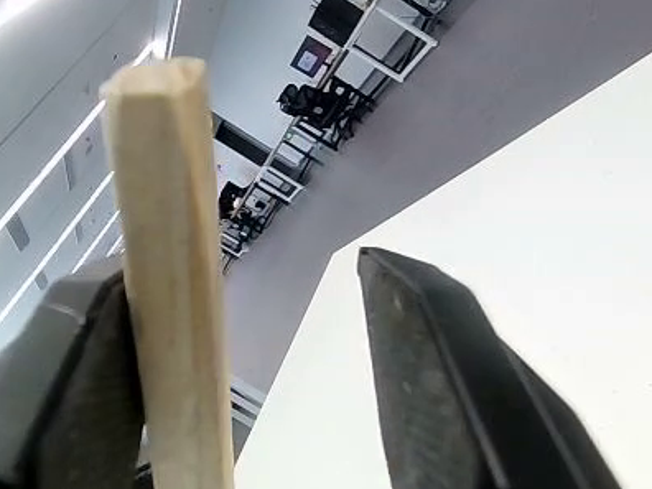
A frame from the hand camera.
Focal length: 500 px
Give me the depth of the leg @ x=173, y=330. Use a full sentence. From the lens, the leg @ x=173, y=330 is about 0.077 metres away.
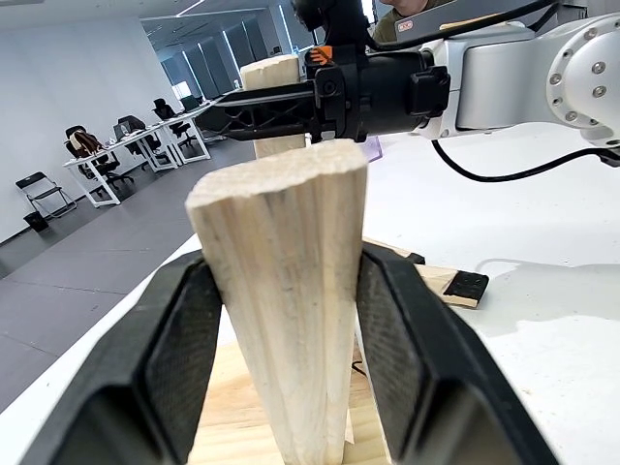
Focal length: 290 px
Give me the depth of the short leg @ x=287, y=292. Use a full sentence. From the lens, the short leg @ x=287, y=292 is about 0.084 metres away.
